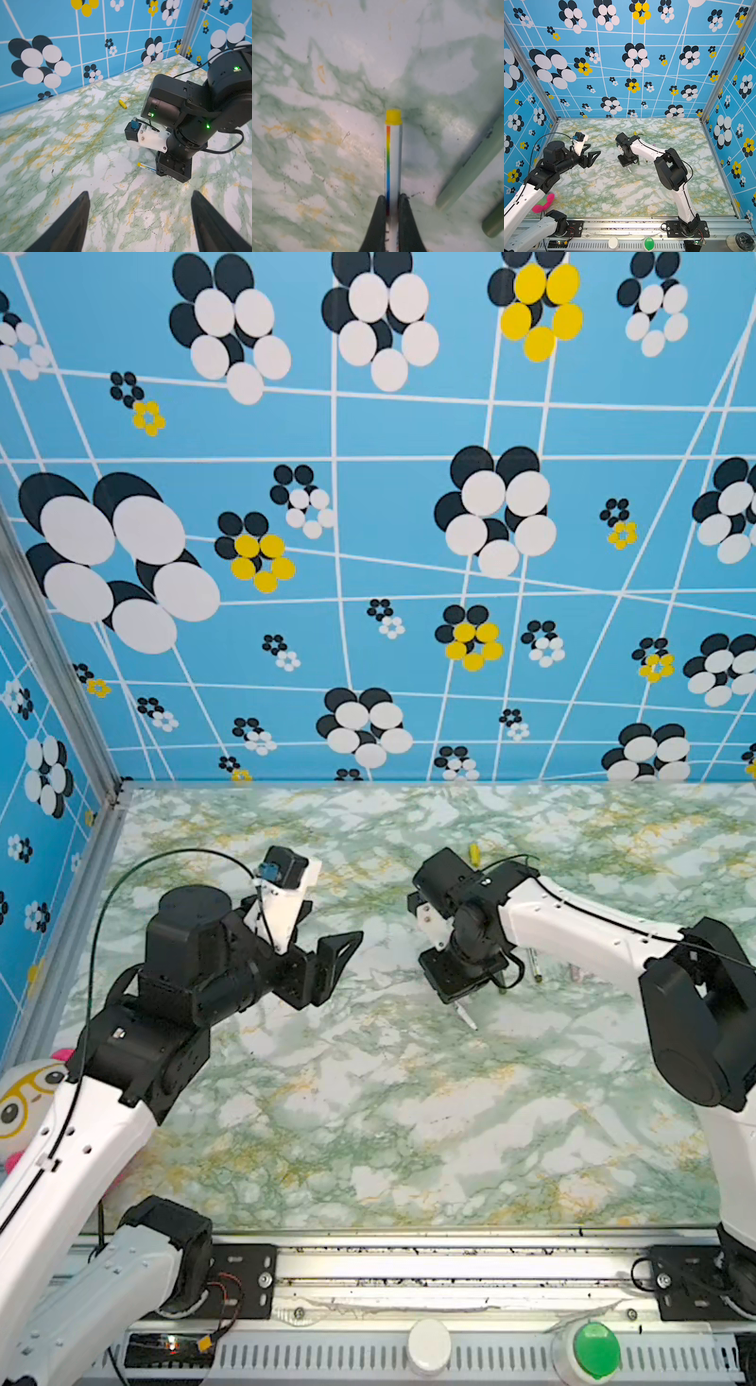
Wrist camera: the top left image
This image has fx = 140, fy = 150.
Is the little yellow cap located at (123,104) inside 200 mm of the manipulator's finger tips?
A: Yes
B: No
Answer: B
